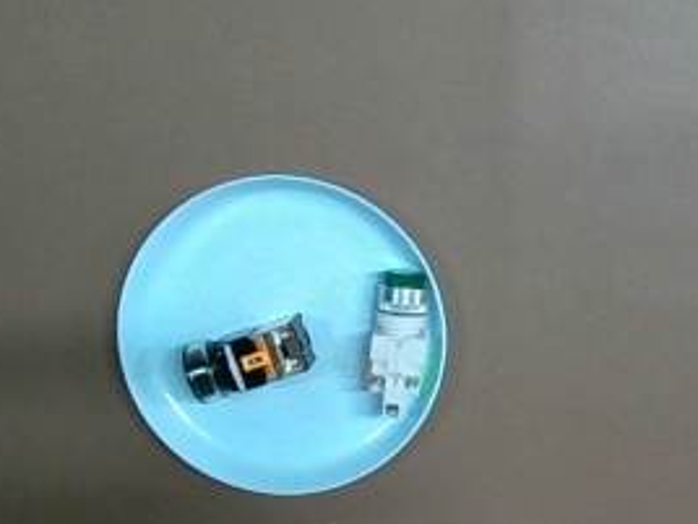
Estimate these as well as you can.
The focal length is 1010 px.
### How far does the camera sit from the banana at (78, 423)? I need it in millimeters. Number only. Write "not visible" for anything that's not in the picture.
not visible

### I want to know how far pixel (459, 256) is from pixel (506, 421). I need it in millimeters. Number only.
103

